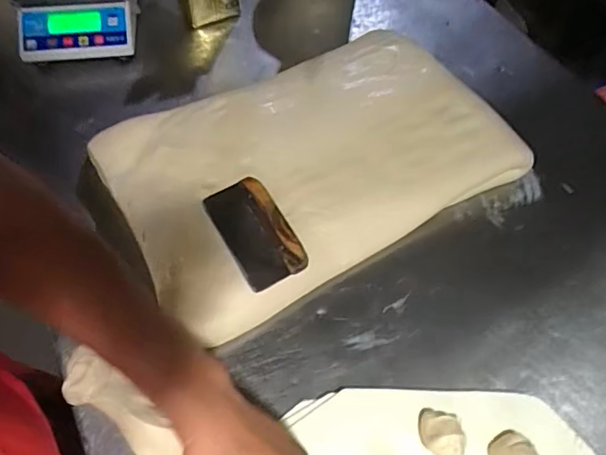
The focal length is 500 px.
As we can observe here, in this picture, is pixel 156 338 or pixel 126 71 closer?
pixel 156 338

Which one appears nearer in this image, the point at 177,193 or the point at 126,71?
the point at 177,193

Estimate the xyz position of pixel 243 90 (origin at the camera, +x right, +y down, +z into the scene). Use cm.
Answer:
(-9.2, -20.8, 76.0)

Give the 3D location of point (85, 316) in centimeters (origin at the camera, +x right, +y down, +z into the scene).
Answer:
(-15.6, 6.4, 35.0)

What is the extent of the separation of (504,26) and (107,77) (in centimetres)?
67.1

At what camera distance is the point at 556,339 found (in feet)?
1.942

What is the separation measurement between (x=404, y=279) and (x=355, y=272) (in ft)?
0.202

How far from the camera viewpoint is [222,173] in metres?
0.657

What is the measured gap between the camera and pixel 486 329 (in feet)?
1.957

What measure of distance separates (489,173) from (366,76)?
0.738 feet

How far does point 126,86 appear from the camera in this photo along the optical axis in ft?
2.650

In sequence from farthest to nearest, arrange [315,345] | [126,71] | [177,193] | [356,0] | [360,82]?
1. [356,0]
2. [126,71]
3. [360,82]
4. [177,193]
5. [315,345]

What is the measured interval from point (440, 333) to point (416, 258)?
0.336 feet

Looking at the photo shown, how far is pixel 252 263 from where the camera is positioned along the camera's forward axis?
0.586 meters

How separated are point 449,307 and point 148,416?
0.367m

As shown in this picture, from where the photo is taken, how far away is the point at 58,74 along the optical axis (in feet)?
2.606

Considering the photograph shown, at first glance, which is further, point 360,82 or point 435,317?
point 360,82

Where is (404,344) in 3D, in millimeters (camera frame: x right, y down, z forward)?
(116, 134, 574)

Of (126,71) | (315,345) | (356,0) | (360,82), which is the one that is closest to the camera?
(315,345)

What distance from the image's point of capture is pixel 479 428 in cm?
51.0

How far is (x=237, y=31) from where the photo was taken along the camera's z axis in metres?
0.879

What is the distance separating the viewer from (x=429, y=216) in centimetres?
65.4

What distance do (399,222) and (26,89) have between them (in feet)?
2.062
